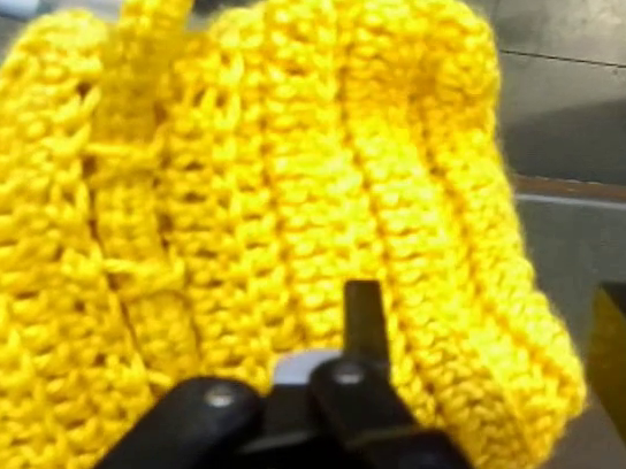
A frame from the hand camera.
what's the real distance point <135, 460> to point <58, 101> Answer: 11.2cm
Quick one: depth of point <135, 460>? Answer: 10.4cm
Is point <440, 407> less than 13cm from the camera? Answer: nope
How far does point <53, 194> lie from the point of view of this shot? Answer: 19.2cm
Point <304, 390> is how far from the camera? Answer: 13.0cm
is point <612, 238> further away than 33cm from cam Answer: nope
